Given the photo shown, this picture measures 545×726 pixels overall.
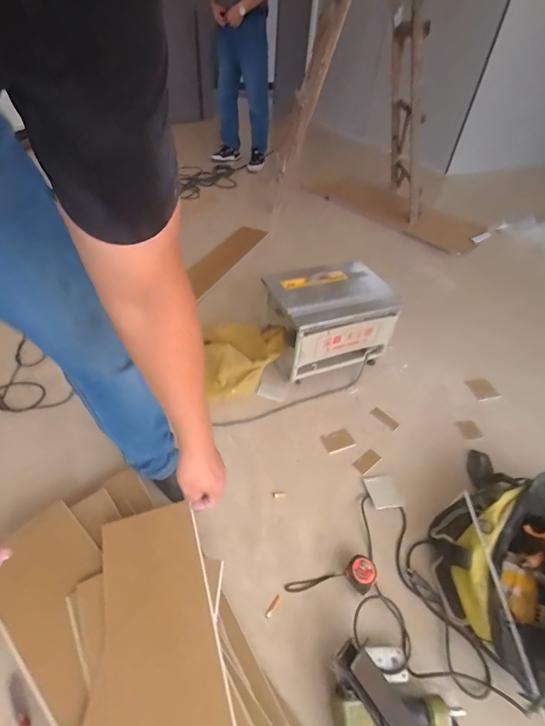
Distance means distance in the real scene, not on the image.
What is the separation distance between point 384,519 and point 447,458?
0.349 m

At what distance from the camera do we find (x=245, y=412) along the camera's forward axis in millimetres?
1147

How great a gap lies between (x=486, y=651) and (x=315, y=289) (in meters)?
1.014

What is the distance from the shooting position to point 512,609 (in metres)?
0.739

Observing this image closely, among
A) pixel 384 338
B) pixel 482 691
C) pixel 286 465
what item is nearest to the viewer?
pixel 482 691

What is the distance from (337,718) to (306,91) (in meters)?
2.661

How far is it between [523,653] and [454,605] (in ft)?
0.444

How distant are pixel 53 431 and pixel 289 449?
2.409 ft

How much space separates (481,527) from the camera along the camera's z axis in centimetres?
82.1

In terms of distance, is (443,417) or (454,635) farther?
(443,417)

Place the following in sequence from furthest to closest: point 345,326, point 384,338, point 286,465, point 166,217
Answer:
point 384,338 > point 345,326 > point 286,465 > point 166,217

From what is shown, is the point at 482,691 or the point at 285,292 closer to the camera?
the point at 482,691

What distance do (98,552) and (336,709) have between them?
1.758 ft

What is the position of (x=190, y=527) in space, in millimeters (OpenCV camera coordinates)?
(-182, 366, 787)

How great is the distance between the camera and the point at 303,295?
119.3cm

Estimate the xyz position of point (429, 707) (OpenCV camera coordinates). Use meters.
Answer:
(0.283, 0.623, 0.639)

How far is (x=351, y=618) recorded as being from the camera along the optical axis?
0.760 meters

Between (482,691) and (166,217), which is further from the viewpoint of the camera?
(482,691)

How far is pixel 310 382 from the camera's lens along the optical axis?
1267mm

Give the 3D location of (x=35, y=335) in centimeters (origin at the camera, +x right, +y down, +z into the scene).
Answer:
(-37.3, -4.4, 55.7)

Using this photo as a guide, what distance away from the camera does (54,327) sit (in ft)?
1.809

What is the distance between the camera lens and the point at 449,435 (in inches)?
47.32

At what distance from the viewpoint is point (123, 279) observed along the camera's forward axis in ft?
1.040
